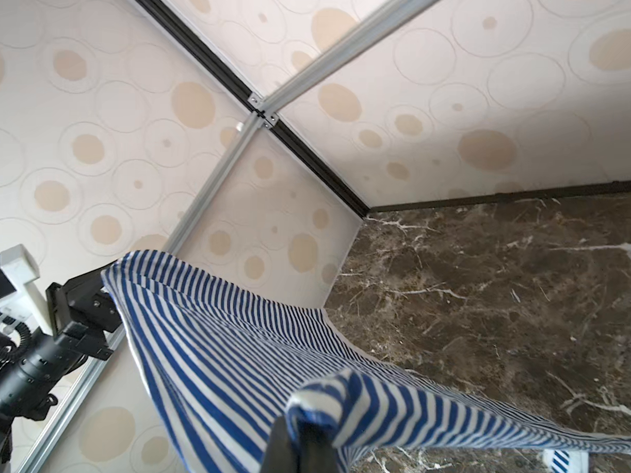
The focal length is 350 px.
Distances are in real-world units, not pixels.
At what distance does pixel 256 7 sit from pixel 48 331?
60.4cm

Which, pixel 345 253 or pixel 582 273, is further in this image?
pixel 345 253

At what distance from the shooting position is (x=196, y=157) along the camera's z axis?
81.9cm

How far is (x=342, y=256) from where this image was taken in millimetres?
1076

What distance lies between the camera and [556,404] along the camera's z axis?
48.4 cm

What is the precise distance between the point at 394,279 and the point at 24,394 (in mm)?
682

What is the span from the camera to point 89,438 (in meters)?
0.69

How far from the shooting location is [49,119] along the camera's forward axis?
653mm

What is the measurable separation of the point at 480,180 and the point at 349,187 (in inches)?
14.96

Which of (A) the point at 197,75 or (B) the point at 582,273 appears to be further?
(A) the point at 197,75

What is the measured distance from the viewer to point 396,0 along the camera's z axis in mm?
504

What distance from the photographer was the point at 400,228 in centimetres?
90.3

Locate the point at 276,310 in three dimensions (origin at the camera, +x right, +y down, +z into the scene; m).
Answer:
(-0.031, 0.055, 0.273)

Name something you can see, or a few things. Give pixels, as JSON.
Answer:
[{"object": "cloth", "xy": [234, 357]}]

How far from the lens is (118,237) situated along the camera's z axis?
0.72 metres

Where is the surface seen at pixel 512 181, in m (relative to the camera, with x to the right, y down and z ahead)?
(0.397, -0.104, 0.724)

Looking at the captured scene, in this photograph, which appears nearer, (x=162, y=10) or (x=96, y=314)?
(x=96, y=314)

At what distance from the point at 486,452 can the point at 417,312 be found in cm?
26.0
